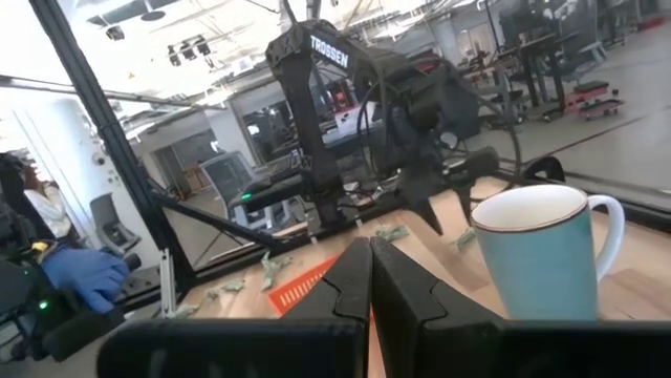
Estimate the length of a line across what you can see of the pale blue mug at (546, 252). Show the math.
Actual size: about 12.4 cm
Edge pixels: (482, 252), (618, 252)
Apparent size = 618 - 482 = 136 px
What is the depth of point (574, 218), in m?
0.261
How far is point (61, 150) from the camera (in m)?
3.333
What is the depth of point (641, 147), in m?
2.587
